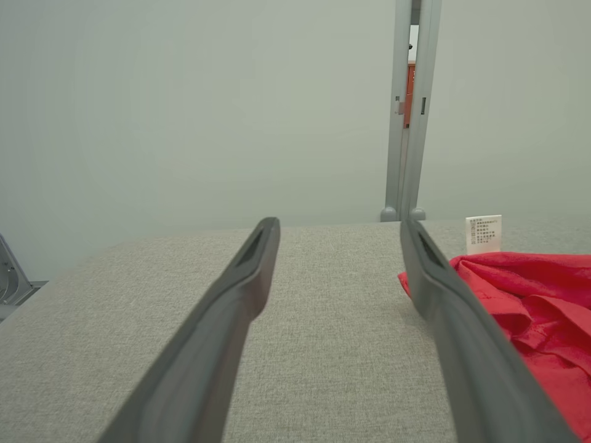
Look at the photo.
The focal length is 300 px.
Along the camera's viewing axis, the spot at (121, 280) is 35.8 centimetres out.
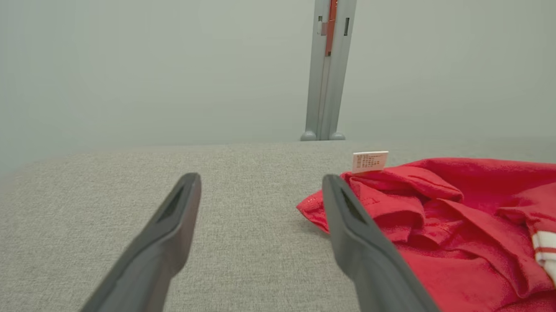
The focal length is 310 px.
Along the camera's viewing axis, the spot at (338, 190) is 10.0 centimetres out.
